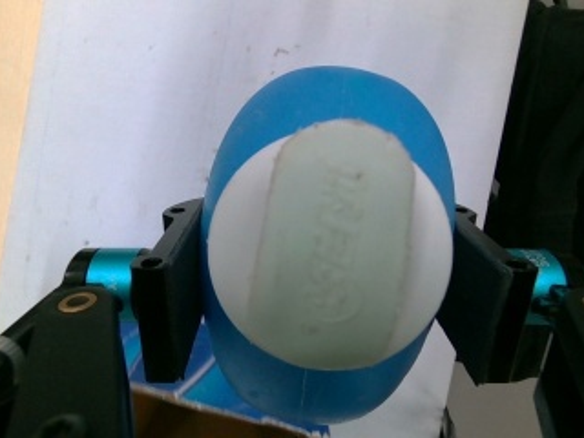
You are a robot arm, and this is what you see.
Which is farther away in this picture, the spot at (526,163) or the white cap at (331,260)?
the spot at (526,163)

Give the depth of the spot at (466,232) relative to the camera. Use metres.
0.089 m

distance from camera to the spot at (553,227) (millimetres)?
413 mm

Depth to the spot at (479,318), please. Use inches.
3.3 in

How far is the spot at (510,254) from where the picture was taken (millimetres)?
80 mm

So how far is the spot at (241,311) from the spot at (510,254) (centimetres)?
5.4 cm

